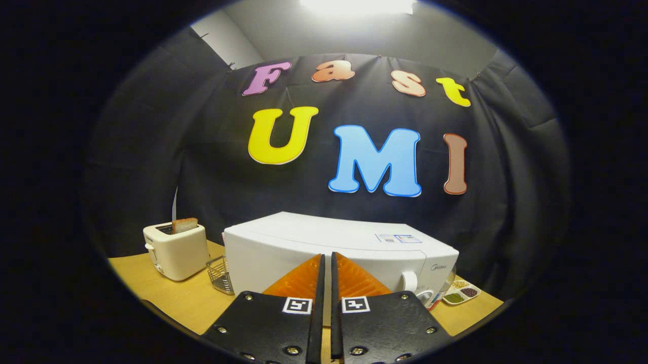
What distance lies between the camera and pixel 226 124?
2.318 feet

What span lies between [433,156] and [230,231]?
716 mm

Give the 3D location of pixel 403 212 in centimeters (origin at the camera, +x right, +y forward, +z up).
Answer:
(29.6, 55.9, -12.8)

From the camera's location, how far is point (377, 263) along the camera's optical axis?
0.635 ft

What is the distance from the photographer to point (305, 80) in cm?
72.8

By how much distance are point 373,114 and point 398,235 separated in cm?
56.1

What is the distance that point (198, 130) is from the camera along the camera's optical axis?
0.705 metres

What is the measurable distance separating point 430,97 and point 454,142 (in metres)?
0.300

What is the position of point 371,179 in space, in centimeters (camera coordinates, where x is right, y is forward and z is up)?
(17.2, 58.4, 0.9)

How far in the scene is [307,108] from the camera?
0.678 meters

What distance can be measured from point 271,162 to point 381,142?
0.444 meters

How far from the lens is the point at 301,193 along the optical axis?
2.030 ft

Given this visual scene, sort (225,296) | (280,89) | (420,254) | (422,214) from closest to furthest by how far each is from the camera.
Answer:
(420,254) < (225,296) < (422,214) < (280,89)

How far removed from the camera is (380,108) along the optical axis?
24.91 inches

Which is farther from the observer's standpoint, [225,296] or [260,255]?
[225,296]

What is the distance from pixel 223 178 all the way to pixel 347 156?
55.9 cm

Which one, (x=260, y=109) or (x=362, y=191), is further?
(x=260, y=109)

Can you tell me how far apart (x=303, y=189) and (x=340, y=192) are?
141 mm

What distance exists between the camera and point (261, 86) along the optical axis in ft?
2.467

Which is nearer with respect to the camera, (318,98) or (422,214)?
(422,214)

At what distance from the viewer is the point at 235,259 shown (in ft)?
0.698

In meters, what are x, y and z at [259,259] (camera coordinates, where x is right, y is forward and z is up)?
(-0.098, 0.208, -0.132)

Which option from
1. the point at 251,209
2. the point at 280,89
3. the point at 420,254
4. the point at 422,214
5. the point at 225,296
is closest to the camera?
the point at 420,254
